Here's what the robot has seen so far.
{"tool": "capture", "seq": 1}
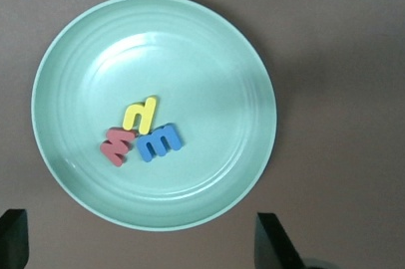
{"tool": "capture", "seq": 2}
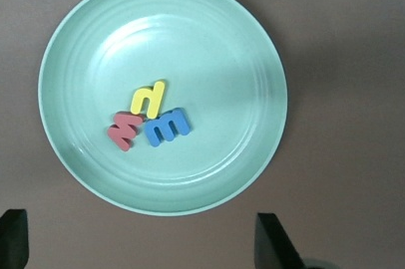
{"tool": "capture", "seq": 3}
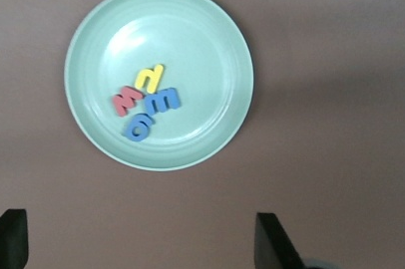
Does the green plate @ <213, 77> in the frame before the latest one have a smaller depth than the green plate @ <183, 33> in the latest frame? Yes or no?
Yes
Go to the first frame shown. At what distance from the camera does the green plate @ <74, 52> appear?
Approx. 321 mm
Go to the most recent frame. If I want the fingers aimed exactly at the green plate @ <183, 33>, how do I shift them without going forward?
Right 29 mm, up 97 mm
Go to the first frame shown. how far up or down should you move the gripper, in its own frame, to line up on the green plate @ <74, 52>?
Up 76 mm
